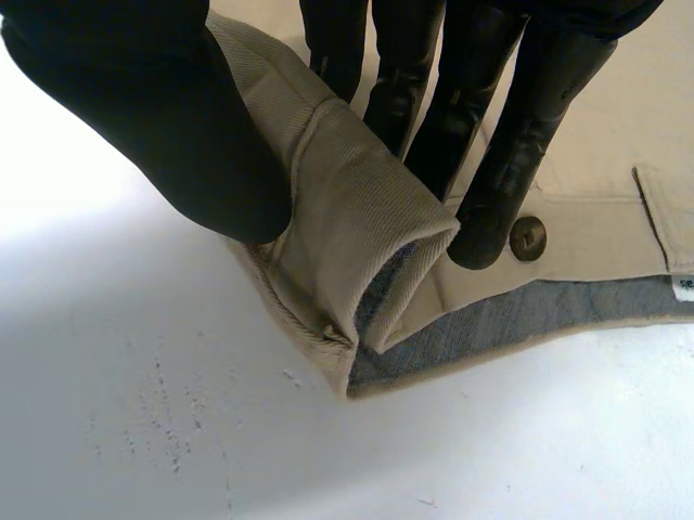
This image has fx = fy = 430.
More than 3.8 inches between the camera and point 176,278?
yep

Checking: how far is point 549,177 from my camera right now? Roughly is fine.
The depth is 8 inches.

What is the distance between the camera and point 652,403? Roughly is fine.
It's 7 inches away.

distance camera point 534,364
Roughly is fine.
7 inches or so.

